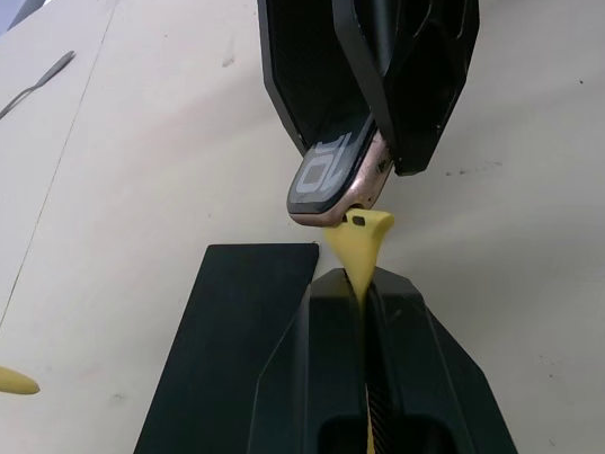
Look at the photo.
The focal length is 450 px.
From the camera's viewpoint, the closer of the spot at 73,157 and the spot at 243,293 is the spot at 243,293.
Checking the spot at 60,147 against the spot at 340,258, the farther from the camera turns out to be the spot at 60,147.
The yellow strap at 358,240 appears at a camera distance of 8.7 cm.
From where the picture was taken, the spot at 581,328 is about 11.6 cm away.
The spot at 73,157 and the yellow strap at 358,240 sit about 33.3 cm from each other.
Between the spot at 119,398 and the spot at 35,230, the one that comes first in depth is the spot at 119,398.
